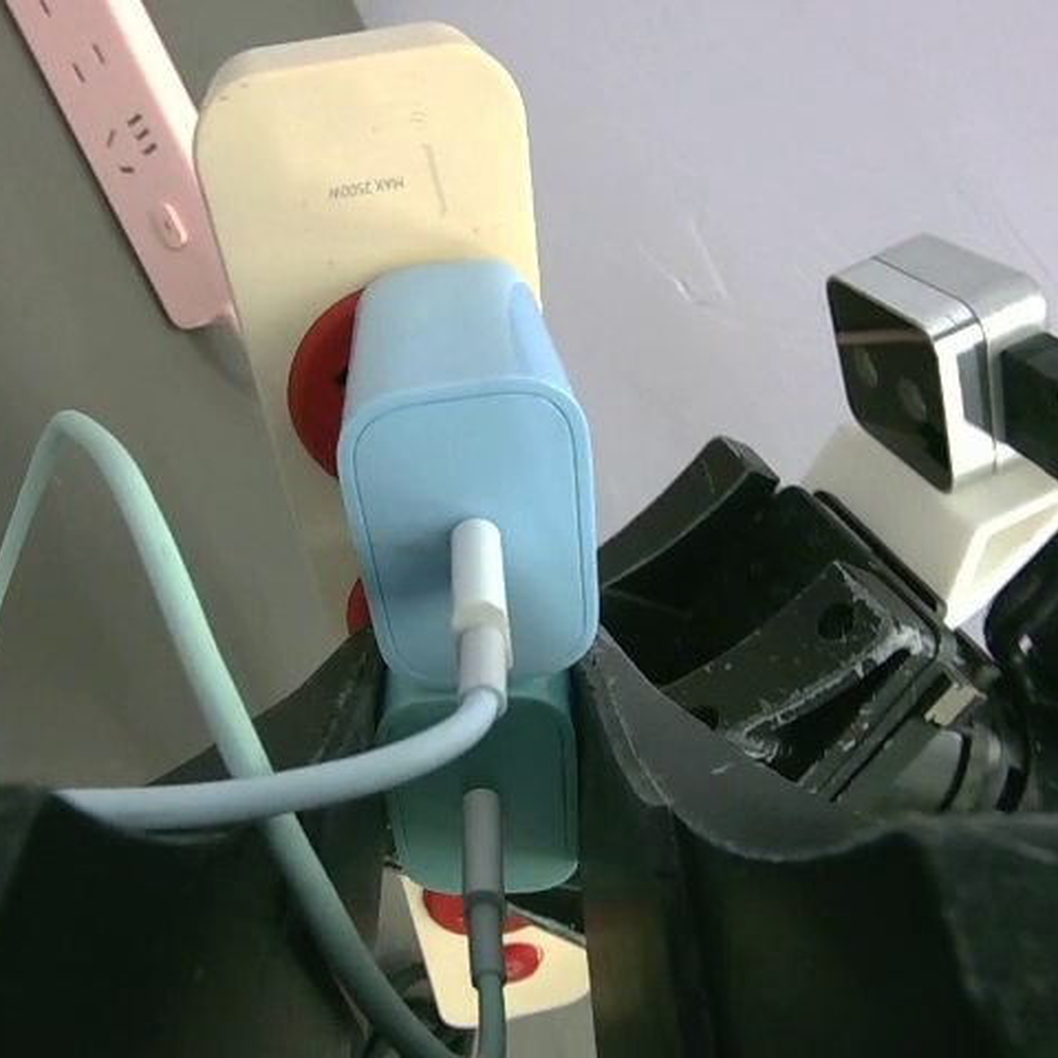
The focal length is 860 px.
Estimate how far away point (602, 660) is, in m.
0.12
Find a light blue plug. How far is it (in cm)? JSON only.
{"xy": [466, 419], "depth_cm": 9.4}
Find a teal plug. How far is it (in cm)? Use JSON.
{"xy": [523, 759], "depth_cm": 11.6}
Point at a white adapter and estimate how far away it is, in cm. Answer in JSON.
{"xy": [362, 155], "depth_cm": 11.8}
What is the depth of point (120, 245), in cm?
35.9
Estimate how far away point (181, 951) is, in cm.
5.6
